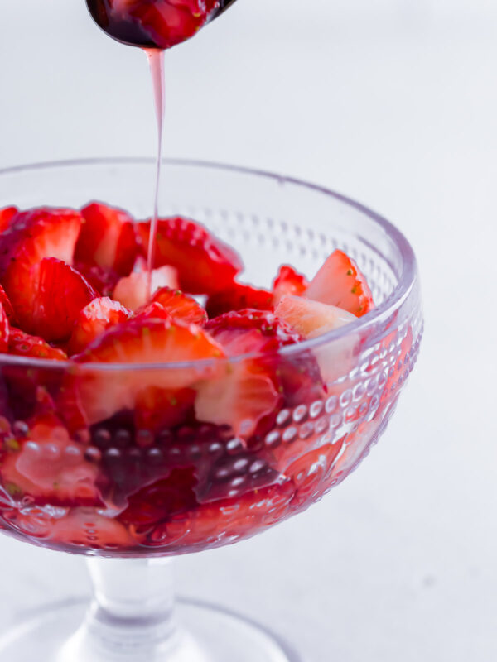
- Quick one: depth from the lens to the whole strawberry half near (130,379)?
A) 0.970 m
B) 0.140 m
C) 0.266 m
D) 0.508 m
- C) 0.266 m
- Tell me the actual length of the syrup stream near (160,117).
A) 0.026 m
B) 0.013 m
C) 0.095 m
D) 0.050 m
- D) 0.050 m
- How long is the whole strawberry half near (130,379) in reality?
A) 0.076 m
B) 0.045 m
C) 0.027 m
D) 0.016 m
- C) 0.027 m
